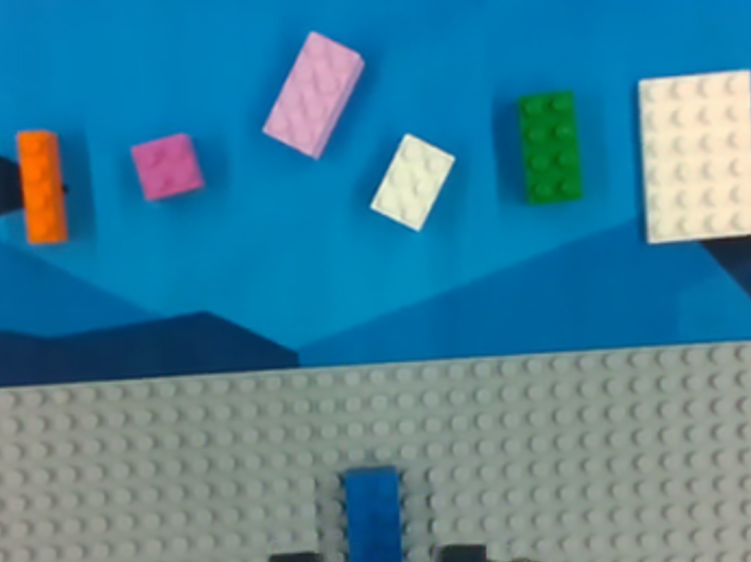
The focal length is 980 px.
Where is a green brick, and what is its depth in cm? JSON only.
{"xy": [543, 109], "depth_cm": 28.7}
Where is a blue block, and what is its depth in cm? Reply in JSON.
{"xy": [370, 484], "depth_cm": 29.2}
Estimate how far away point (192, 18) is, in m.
0.293
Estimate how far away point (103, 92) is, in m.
0.294
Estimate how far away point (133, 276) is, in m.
0.299
